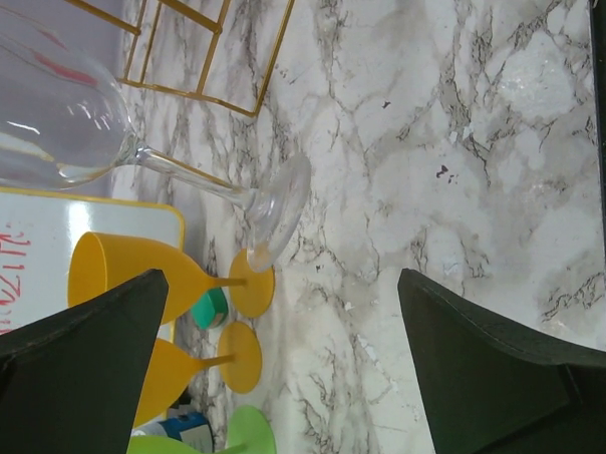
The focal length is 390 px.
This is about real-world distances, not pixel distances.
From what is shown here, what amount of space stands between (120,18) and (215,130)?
468 millimetres

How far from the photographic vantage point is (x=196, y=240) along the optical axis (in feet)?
1.644

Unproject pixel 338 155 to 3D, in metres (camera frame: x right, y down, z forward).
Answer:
(0.032, -0.064, 0.356)

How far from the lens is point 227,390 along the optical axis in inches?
16.99

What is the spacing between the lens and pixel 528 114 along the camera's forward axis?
0.253 meters

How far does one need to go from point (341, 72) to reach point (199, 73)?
257 mm

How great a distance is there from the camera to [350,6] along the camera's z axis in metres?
0.363

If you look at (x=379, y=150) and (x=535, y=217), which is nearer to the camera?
(x=535, y=217)

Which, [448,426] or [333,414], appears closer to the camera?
[448,426]

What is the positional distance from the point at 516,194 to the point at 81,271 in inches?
13.41

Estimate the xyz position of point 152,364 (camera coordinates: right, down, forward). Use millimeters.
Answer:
(-123, 112, 317)

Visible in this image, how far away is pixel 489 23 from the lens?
0.275m

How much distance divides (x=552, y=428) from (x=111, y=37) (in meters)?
0.897

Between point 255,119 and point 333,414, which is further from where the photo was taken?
point 255,119

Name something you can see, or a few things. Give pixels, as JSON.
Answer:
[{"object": "wine glass rack", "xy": [274, 56]}]

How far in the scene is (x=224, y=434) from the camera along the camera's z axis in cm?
42.9

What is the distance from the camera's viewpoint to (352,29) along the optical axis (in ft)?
1.178

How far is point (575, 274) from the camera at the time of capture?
0.747ft
